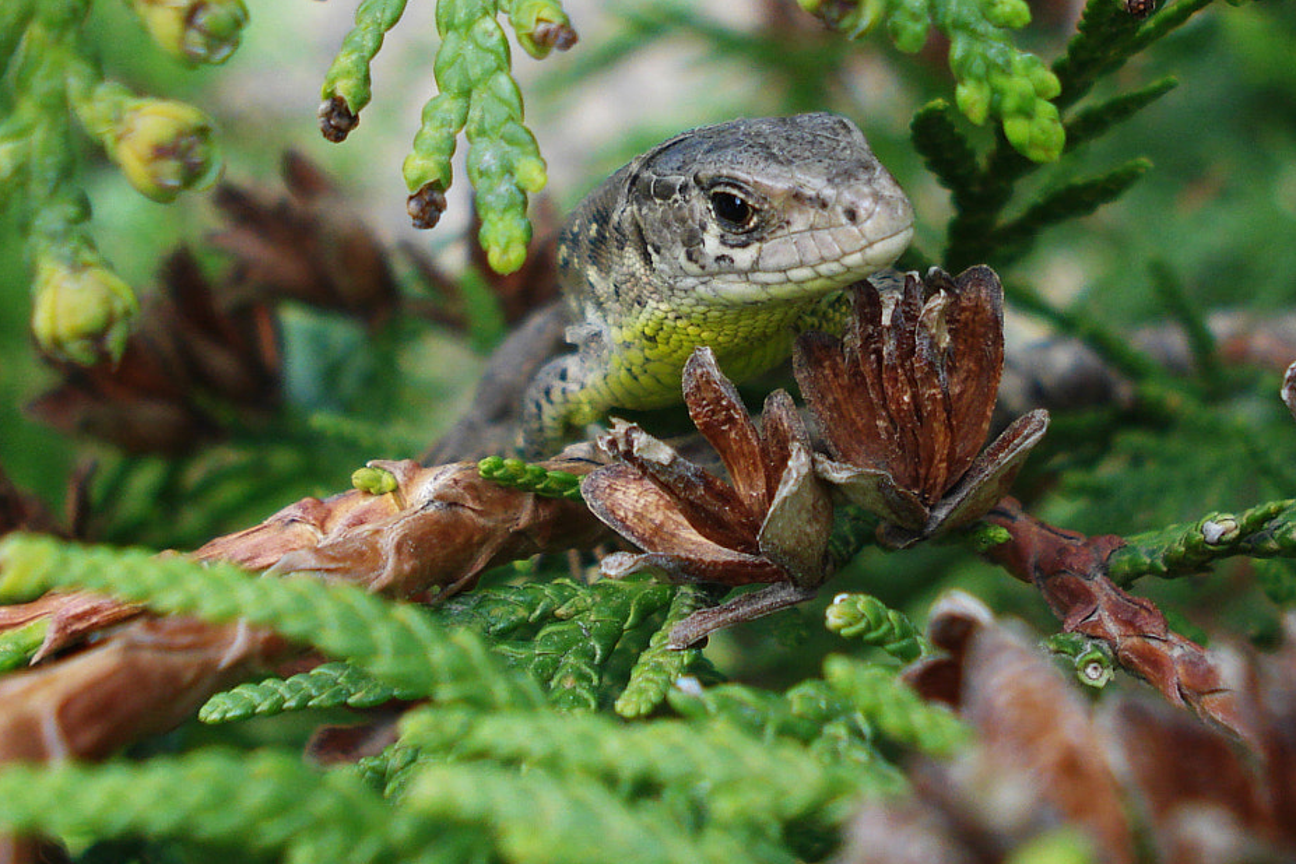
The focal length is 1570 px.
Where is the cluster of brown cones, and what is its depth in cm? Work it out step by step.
Location: (847, 446)
Edge pixels: (606, 566), (1004, 353)
Apparent span = sqrt((1004 - 606)^2 + (566 - 353)^2) = 451 px
True span: about 1.8 cm
Depth = focal length * true span / apparent span = 1570 * 1.8 / 451 = 6.3 cm
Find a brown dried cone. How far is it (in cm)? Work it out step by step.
Location: (916, 404)
Edge pixels: (912, 274), (920, 540)
Apparent span = sqrt((920 - 912)^2 + (540 - 274)^2) = 266 px
True span: about 1.1 cm
Depth = focal length * true span / apparent span = 1570 * 1.1 / 266 = 6.5 cm
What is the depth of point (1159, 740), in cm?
4.4
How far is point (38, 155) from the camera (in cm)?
6.2
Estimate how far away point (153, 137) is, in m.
0.060
